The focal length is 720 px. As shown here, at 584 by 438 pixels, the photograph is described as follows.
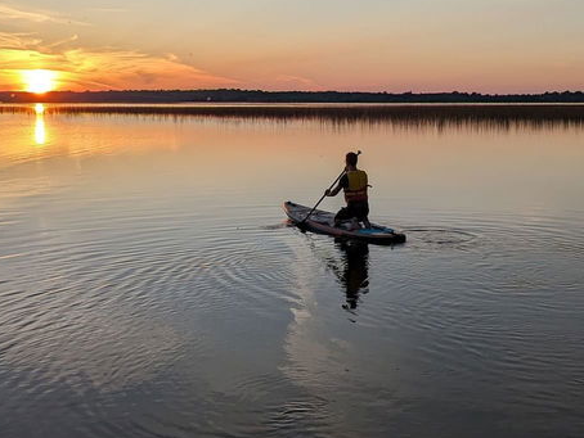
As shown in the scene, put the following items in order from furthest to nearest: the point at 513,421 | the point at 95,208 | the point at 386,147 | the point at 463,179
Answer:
1. the point at 386,147
2. the point at 463,179
3. the point at 95,208
4. the point at 513,421

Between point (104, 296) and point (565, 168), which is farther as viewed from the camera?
point (565, 168)

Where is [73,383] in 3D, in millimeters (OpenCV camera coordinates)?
(-2780, 2088, 9689)

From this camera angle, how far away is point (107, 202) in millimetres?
25185

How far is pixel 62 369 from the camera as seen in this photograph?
10.2m

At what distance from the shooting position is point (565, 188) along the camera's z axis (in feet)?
88.7

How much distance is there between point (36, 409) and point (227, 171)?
25.8m

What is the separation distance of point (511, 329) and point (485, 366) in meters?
1.62

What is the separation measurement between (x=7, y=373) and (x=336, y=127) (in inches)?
2258

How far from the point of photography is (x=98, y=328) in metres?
11.8

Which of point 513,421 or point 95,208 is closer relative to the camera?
point 513,421

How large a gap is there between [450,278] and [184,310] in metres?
5.31

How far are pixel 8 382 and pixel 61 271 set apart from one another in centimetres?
611

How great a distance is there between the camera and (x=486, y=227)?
19788 millimetres

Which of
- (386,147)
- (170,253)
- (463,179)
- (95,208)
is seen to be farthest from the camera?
(386,147)

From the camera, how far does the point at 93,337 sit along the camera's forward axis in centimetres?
1138

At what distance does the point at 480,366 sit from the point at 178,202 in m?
16.7

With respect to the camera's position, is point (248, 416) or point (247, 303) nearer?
point (248, 416)

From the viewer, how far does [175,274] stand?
50.6ft

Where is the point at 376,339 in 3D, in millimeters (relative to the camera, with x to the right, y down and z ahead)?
(1294, 1829, 11137)

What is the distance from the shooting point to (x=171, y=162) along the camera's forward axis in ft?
126

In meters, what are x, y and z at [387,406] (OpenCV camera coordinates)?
(1.15, 2.21, 8.73)

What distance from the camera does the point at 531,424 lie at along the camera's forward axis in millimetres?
8074
